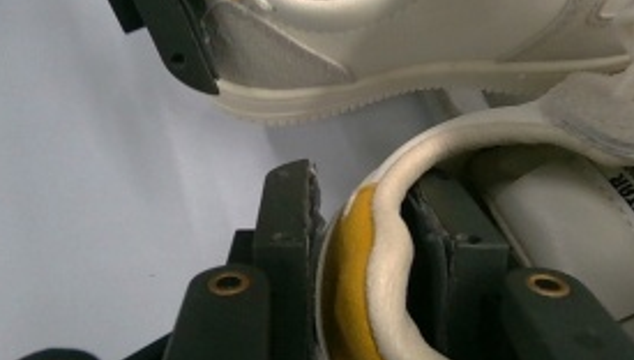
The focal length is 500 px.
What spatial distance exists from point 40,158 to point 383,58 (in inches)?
5.12

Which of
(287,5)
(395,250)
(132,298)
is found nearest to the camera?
(395,250)

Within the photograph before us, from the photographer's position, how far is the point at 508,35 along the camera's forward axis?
0.11m

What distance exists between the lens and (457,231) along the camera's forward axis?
7.5 centimetres

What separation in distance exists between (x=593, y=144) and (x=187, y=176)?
12.8cm

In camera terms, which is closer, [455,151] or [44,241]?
[455,151]

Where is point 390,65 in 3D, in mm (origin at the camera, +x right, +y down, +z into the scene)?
(17, -26, 113)

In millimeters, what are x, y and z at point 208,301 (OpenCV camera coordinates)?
(-14, 16, 66)

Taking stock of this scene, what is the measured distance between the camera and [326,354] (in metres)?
0.08

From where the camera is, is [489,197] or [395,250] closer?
[395,250]

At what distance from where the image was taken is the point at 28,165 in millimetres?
173

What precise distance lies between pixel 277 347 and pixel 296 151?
0.11 meters

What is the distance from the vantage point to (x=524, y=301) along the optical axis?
0.07 meters

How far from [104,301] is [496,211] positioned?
0.399ft

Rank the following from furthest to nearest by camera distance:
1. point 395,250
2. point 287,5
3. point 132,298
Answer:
point 132,298 > point 287,5 > point 395,250

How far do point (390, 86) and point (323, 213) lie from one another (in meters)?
0.06

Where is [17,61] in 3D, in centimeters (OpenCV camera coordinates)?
(-11.4, -4.5, 18.9)

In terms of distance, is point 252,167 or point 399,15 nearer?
point 399,15

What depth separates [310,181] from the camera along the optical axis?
9.8 cm

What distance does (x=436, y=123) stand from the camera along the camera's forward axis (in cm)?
18.6

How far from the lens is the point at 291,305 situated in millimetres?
75

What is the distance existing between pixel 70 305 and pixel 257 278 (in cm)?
11.2

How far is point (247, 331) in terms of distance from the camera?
6.1 cm
